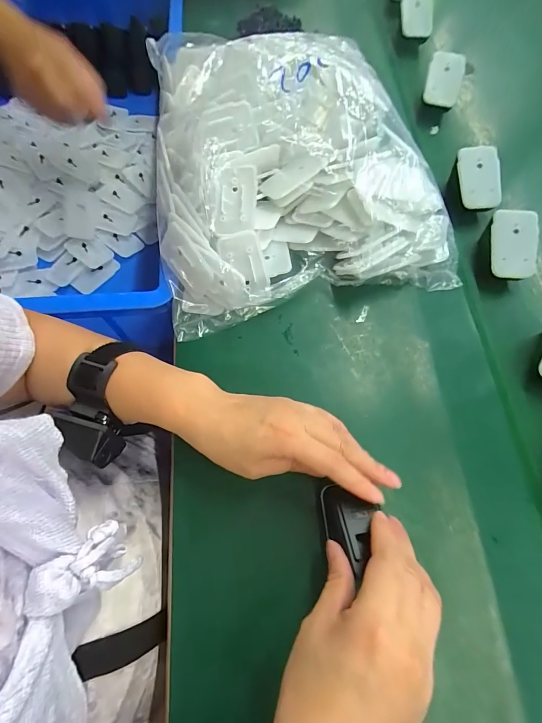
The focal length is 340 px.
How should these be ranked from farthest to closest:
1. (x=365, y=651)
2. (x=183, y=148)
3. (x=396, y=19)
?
(x=396, y=19)
(x=183, y=148)
(x=365, y=651)

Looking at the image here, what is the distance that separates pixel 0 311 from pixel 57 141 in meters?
0.411

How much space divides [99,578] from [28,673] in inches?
1.81

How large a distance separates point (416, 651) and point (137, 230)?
556 mm

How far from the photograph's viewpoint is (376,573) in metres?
0.192

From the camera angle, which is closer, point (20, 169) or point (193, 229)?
point (193, 229)

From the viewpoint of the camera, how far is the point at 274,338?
0.334 metres

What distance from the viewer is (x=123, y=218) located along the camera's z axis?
1.678 ft

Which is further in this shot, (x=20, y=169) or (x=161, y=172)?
(x=20, y=169)

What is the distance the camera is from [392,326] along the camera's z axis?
1.090 feet

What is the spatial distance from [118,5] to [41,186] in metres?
0.278

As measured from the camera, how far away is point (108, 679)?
0.250 metres

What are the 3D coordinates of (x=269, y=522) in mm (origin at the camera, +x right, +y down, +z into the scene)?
(-1, 136, 288)

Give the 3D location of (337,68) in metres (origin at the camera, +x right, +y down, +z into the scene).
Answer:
(0.062, -0.272, 0.318)

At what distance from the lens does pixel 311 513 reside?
28.6 centimetres

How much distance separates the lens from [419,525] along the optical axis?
280 mm

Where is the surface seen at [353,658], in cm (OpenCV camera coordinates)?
(4.1, 14.6, 16.7)

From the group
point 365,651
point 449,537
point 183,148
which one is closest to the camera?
point 365,651

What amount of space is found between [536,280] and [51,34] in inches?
24.00

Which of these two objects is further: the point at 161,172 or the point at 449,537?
the point at 161,172

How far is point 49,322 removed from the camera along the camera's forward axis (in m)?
0.300

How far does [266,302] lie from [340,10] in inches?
24.38

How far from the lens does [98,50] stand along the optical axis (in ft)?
1.823
